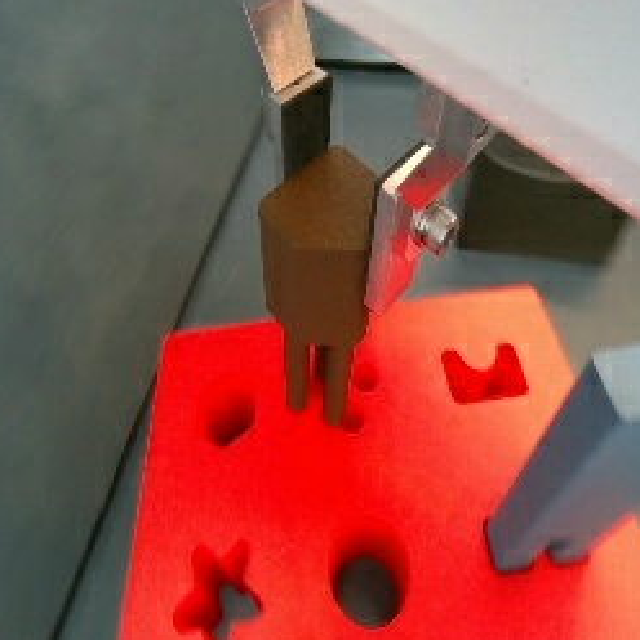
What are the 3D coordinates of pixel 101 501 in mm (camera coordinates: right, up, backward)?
(-132, -83, -241)

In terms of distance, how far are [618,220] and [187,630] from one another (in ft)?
1.122

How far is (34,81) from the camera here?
0.274m

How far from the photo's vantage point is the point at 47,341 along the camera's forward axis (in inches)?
9.48

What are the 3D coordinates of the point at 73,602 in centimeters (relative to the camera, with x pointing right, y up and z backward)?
(-13.8, -11.8, -22.0)

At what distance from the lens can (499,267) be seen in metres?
0.329

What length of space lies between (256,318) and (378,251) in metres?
0.206

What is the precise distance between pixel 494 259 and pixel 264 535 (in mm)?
250

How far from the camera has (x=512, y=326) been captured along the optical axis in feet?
0.776

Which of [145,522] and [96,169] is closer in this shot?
[145,522]

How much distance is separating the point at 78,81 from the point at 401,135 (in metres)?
0.294

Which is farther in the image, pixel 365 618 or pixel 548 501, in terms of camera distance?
pixel 365 618

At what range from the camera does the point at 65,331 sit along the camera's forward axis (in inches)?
9.82

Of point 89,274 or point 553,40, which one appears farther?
point 89,274

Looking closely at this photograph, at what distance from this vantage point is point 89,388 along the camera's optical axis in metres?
0.251

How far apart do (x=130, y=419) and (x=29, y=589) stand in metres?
0.085

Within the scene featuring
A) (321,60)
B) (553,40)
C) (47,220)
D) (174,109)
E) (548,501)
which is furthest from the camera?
(321,60)

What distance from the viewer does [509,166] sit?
11.41 inches

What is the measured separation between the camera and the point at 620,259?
0.326 meters

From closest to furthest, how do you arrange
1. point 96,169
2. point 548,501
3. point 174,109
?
point 548,501, point 96,169, point 174,109

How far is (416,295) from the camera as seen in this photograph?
0.318 meters

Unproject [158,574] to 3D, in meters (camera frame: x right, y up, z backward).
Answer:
(-0.073, -0.086, -0.179)

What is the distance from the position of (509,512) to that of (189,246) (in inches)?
10.73
